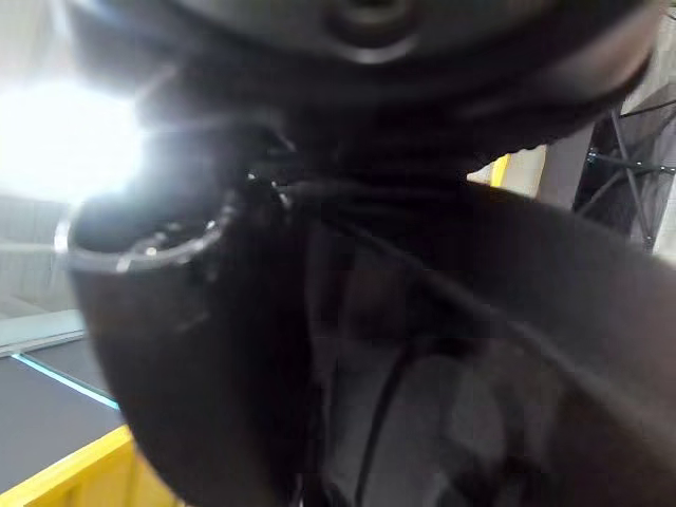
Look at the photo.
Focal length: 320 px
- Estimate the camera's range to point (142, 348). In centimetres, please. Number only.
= 6
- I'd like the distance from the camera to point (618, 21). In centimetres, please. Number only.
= 5
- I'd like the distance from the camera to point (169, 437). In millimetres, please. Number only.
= 63
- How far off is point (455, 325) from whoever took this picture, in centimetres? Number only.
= 6
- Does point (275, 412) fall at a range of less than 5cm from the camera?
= No
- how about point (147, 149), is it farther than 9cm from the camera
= No
